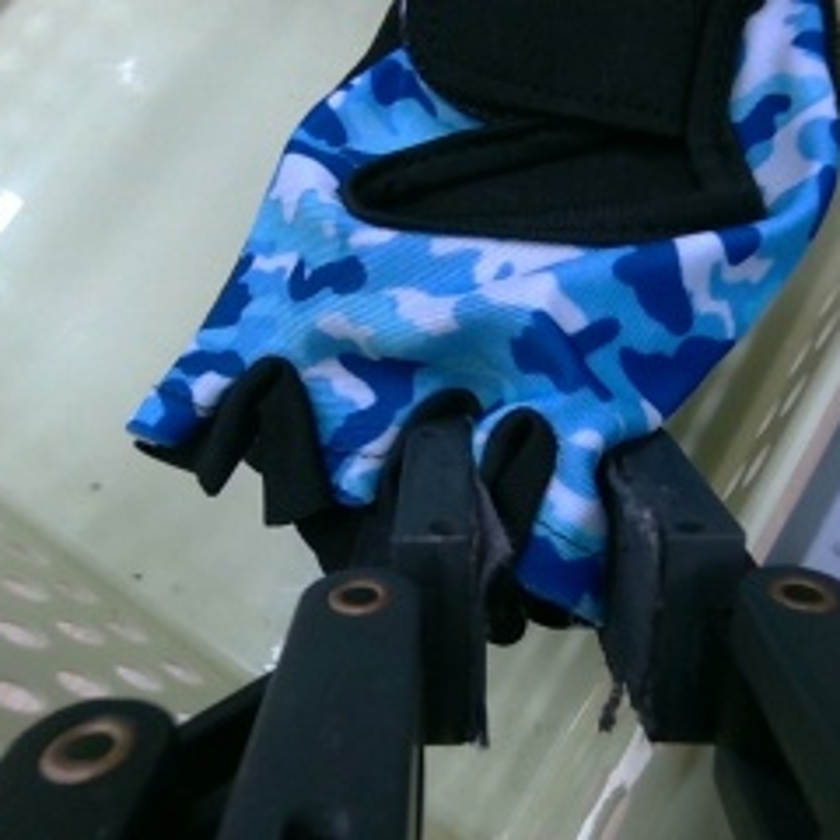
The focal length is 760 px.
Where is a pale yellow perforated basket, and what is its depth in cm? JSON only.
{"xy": [5, 155], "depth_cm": 22.1}
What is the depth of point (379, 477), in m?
0.09
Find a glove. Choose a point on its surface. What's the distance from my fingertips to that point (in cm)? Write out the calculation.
Where the fingertips would meet: pixel (537, 470), depth ≈ 11.4 cm
Glove: pixel (551, 187), depth ≈ 9.2 cm
Forward = object depth − fingertip depth = 9.2 − 11.4 = -2.2 cm
Right of the fingertips ≈ 0.0 cm
Down from the fingertips ≈ -3.6 cm
Total distance = √(forward² + right² + down²) = √((-2.2)² + 0.0² + (-3.6)²) = 4.2 cm
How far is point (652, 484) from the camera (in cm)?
8.3
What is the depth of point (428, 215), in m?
0.09
